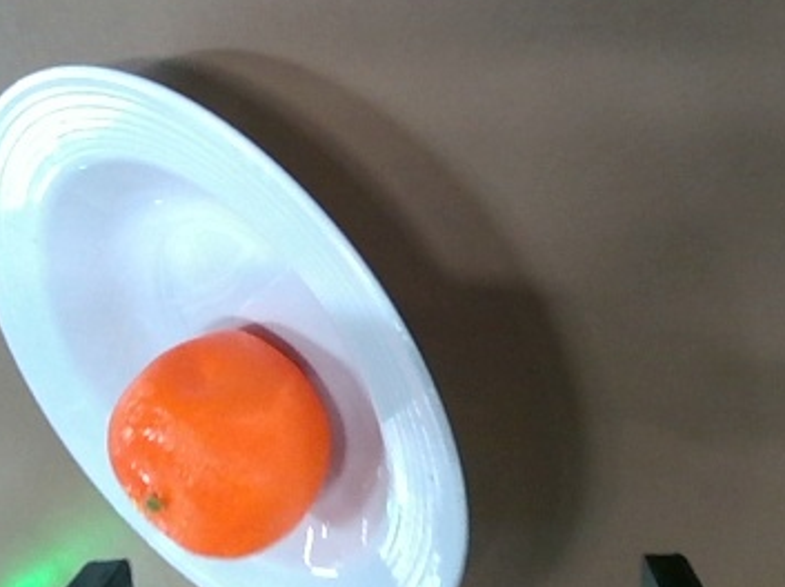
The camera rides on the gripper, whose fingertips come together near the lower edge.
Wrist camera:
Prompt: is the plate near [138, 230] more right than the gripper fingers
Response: No.

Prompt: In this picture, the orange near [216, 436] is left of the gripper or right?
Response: For alignment with the orange near [216, 436], the direction of travel is left.

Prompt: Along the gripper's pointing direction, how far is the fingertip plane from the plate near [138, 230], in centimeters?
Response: Looking down the gripper's axis, the fingertips are behind the plate near [138, 230] by 14.3 centimeters.

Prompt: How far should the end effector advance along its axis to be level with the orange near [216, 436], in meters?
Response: Only counting the approach direction, the orange near [216, 436] is forward of the fingertip plane by 0.097 meters.

